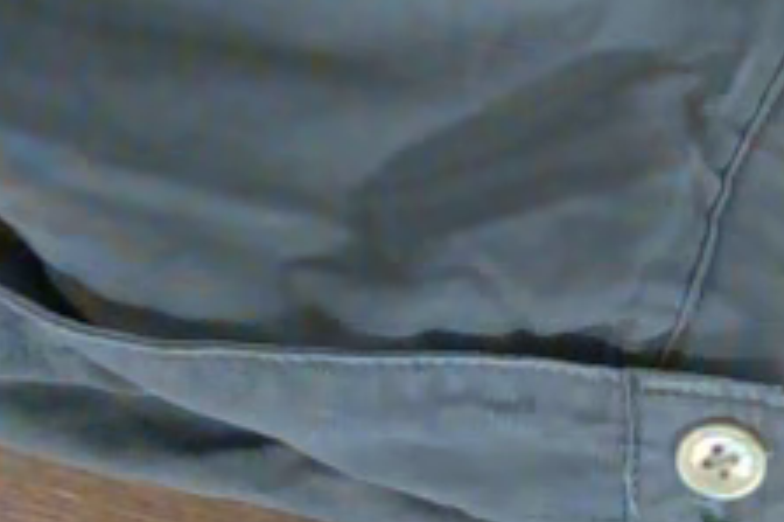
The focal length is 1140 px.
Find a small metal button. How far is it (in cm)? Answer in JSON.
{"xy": [719, 453], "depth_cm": 19.6}
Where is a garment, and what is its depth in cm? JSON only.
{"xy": [369, 110], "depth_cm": 20.3}
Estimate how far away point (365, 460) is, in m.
0.201
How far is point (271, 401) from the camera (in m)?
0.193
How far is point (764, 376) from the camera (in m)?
0.196
